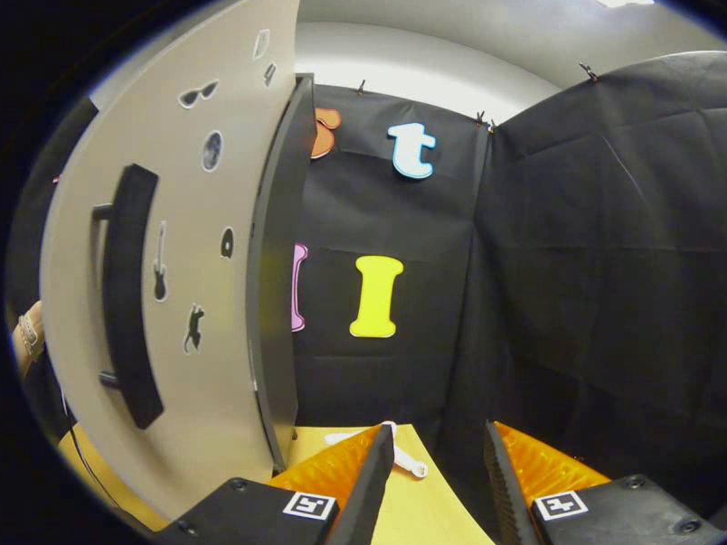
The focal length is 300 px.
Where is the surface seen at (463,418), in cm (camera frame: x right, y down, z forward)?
(35.7, 64.3, 93.4)

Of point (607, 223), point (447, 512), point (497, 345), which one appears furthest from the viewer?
point (497, 345)

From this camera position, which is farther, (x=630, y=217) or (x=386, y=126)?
(x=386, y=126)

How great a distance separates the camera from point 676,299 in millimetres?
320

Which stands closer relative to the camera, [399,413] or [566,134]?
[566,134]

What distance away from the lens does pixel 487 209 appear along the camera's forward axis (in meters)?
0.98

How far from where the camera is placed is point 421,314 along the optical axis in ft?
3.35

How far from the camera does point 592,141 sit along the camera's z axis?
1.805 feet

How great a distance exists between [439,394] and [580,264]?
31.22 inches

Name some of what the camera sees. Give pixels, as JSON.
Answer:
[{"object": "table", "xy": [427, 541]}]

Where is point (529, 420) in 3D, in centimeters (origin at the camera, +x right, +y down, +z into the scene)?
(46.7, 50.1, 64.5)

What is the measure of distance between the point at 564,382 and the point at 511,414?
0.25 metres

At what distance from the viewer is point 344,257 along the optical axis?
963mm

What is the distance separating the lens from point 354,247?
3.183ft

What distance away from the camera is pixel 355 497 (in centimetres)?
7.4

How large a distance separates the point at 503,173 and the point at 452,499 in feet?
3.81

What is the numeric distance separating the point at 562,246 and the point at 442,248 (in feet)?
1.48

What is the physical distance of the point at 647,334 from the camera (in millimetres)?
374
